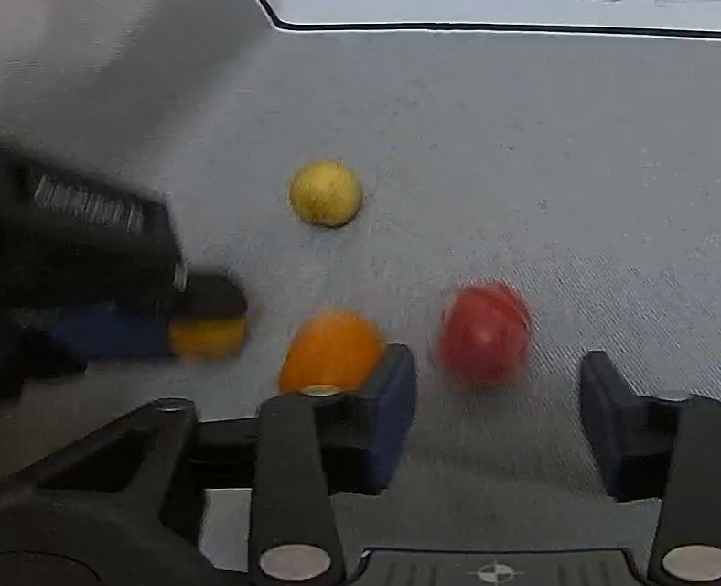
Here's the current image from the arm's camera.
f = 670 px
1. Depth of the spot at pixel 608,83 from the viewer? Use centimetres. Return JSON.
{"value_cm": 26}
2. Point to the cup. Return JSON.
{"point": null}
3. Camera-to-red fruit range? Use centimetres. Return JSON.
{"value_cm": 19}
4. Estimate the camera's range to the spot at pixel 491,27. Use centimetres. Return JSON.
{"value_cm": 31}
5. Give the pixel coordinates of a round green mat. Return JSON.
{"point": null}
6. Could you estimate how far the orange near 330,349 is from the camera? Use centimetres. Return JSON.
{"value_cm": 21}
